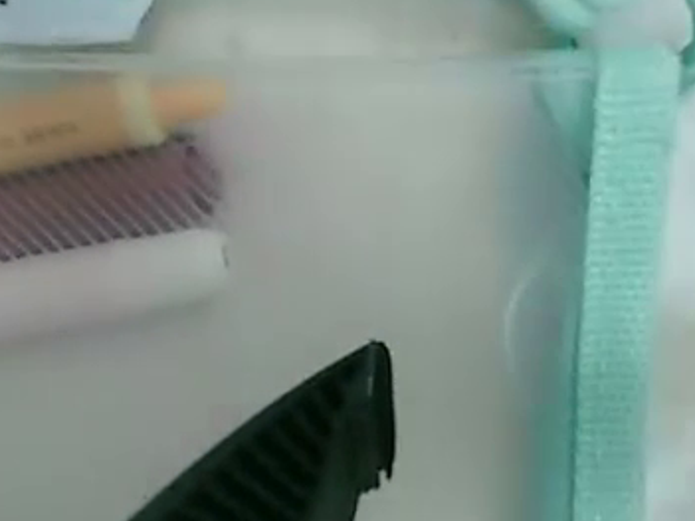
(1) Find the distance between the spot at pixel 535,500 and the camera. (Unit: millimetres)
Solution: around 145 millimetres
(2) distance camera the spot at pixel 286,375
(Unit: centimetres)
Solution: around 15.4 centimetres
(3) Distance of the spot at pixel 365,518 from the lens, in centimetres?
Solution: around 15.1 centimetres
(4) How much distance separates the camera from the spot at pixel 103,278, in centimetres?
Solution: around 14.9 centimetres
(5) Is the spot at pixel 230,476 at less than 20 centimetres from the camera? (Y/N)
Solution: Y
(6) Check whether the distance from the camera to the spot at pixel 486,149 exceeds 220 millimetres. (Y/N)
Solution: N
